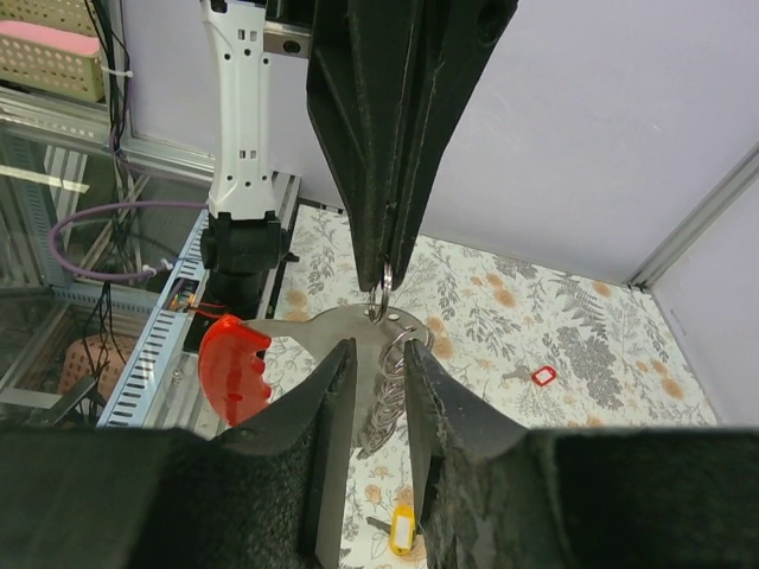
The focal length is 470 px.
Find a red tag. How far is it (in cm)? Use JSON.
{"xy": [234, 369], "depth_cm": 18.1}
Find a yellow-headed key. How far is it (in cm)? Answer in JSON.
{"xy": [402, 529], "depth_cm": 46.2}
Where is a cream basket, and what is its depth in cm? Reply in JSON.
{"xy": [48, 61], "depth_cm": 73.9}
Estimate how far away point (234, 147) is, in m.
0.445
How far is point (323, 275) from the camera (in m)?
0.679
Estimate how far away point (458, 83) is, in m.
0.124
